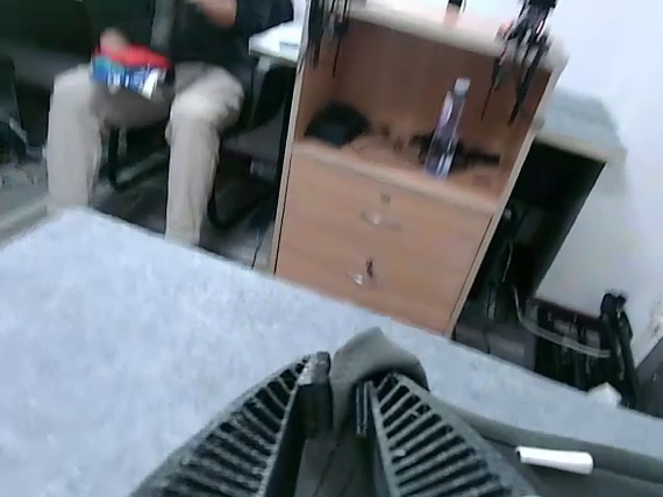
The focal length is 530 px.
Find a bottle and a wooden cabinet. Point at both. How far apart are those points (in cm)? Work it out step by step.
Bottle: at (444, 129), depth ≈ 131.6 cm
Wooden cabinet: at (396, 222), depth ≈ 135.8 cm
Difference in the image plane ≈ 25.6 cm
Depth difference = 135.8 - 131.6 = 4.2 cm
Distance = sqrt(difference in the image plane^2 + depth difference^2) = sqrt(25.6^2 + 4.2^2) = 25.9 cm
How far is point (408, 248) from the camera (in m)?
1.387
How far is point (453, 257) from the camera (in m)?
1.364
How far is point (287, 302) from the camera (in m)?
0.599
